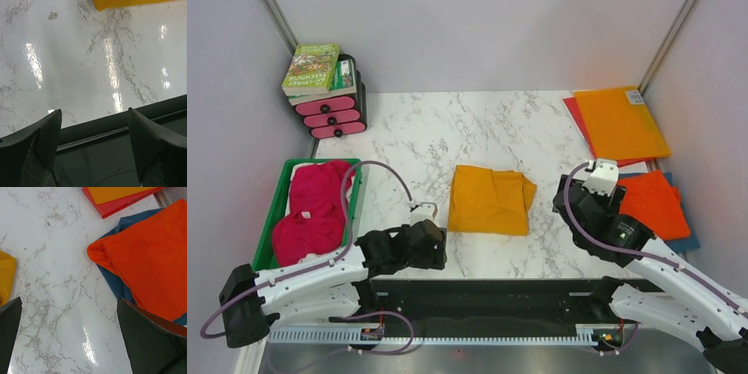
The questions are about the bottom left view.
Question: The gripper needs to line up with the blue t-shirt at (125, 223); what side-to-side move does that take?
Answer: Right 11.3cm.

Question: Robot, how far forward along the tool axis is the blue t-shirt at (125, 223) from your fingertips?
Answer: 21.9cm.

